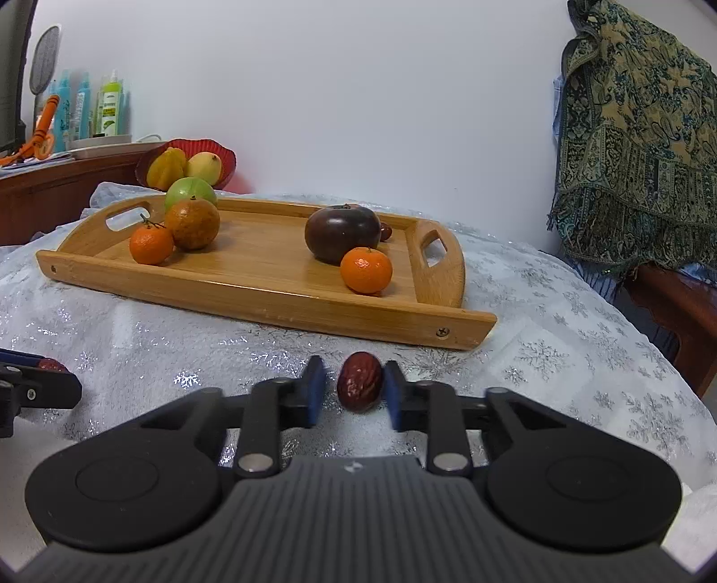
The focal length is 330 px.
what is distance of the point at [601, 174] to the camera 48.2cm.
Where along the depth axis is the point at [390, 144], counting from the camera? 67.8cm.
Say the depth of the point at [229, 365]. 16.9cm.
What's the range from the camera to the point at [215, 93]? 67.3cm.
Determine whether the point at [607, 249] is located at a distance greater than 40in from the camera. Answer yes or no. No.
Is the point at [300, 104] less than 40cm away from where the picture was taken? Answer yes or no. No.
